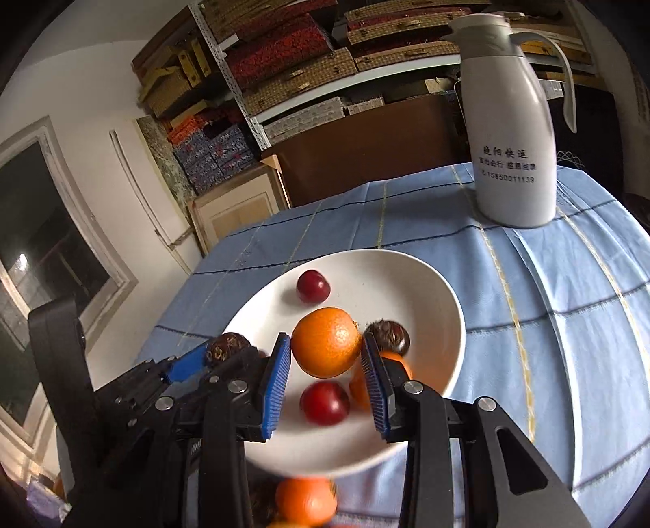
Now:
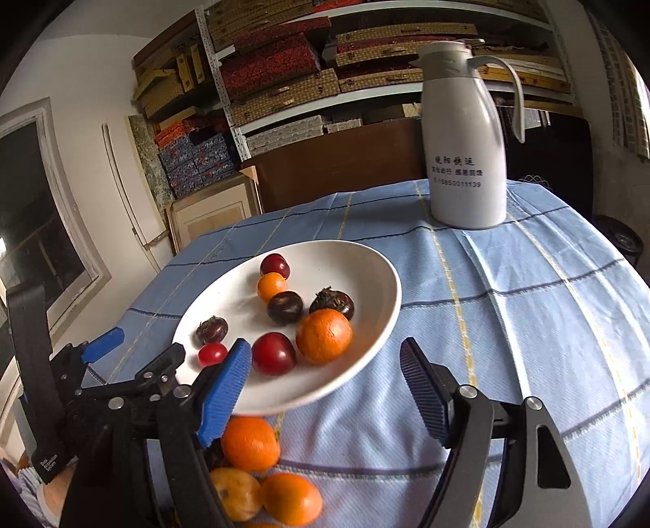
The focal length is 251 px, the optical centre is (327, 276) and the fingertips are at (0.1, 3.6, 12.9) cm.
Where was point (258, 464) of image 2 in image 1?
[315, 520]
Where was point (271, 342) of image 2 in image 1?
[321, 393]
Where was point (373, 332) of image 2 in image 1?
[440, 370]
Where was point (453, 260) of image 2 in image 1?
[510, 270]
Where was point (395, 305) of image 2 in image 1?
[460, 338]
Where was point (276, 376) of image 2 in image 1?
[329, 426]
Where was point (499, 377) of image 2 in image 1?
[556, 416]
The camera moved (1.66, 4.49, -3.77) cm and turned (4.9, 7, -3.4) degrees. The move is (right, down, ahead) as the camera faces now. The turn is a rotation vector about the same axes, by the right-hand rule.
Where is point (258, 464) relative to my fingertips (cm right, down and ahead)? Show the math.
Same point in image 1: (315, 520)
Lens distortion: too large to triangulate
Depth ≈ 12.6 cm
Right of the camera ≈ -4.5 cm
Down from the camera ≈ 12.4 cm
From the fingertips = (right, down, depth) − fingertips = (-4.5, 12.4, 12.6) − (0.1, 3.6, 12.9) = (-4.6, 8.8, -0.3) cm
If I closed now, would that point be between the fingertips? no
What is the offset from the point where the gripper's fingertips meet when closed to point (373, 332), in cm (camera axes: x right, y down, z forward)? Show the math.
Same point in image 1: (440, 370)
Lens distortion: too large to triangulate
Depth ≈ 20.3 cm
Right of the camera ≈ 3.9 cm
Down from the camera ≈ 4.7 cm
From the fingertips = (right, down, depth) − fingertips = (3.9, 4.7, 20.3) − (0.1, 3.6, 12.9) = (3.8, 1.1, 7.4) cm
If I closed now, would that point be between the fingertips? no
